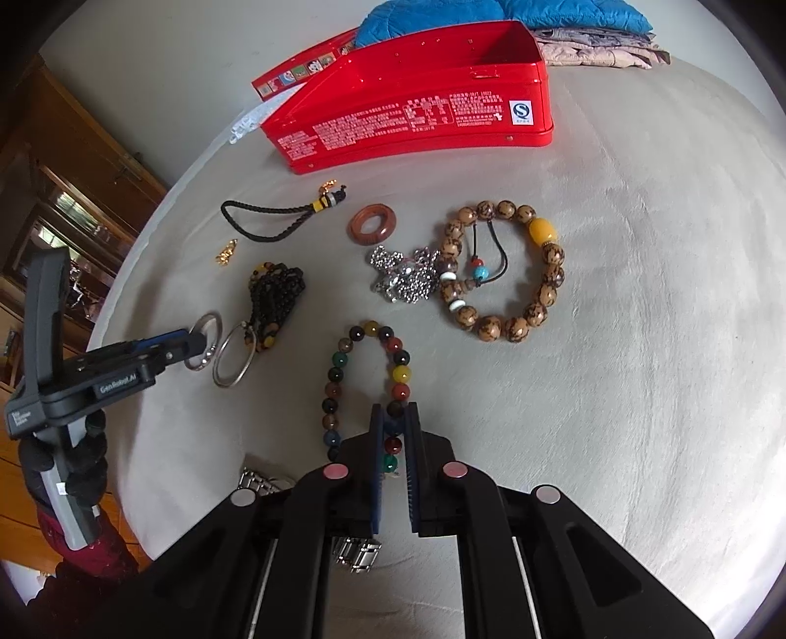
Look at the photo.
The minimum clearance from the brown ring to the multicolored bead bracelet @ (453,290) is 3cm.
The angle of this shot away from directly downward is 34°.
